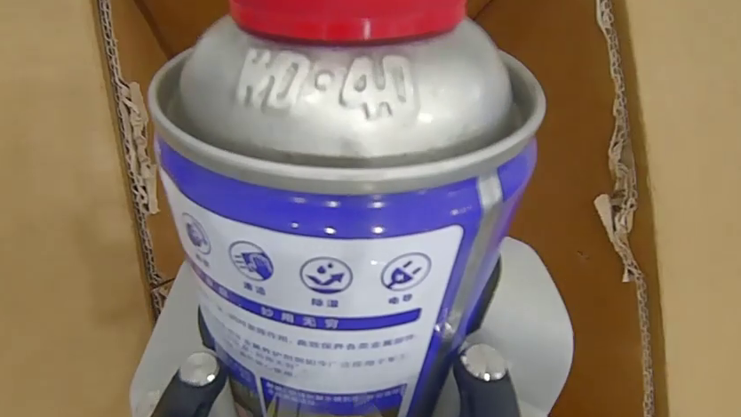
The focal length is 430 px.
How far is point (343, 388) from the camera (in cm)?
8.1
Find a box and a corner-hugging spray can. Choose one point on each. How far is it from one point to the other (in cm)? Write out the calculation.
Box: at (4, 248), depth ≈ 16.4 cm
Corner-hugging spray can: at (348, 150), depth ≈ 5.7 cm
Offset across the image ≈ 13.3 cm
Depth offset = 16.4 − 5.7 = 10.7 cm
Total distance = √(offset across the image² + depth offset²) = √(13.3² + 10.7²) = 17.1 cm
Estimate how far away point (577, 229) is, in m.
0.24
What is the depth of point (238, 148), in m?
0.06
